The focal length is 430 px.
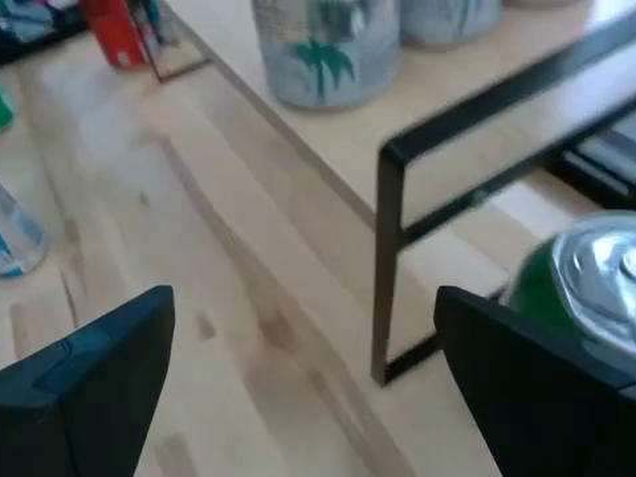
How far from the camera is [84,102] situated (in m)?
0.468

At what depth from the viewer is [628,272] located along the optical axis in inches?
5.70

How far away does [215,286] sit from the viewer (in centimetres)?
30.6

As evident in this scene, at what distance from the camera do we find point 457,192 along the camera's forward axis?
147mm

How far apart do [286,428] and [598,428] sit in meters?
0.205

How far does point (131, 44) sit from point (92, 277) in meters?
0.295

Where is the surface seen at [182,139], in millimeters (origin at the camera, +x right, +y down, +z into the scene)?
(-133, -96, 409)

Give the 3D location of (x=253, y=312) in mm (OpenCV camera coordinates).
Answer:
(-44, 50, 291)

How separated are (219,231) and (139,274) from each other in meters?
0.069

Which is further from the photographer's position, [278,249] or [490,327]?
[278,249]

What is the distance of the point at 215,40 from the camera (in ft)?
0.741

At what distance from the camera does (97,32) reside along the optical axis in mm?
456

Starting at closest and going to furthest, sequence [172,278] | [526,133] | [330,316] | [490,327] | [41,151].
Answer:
[490,327], [526,133], [330,316], [172,278], [41,151]

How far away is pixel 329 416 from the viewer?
24.7 cm

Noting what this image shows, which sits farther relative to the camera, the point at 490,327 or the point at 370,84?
the point at 370,84

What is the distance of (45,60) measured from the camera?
0.540 meters

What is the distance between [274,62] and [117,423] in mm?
143
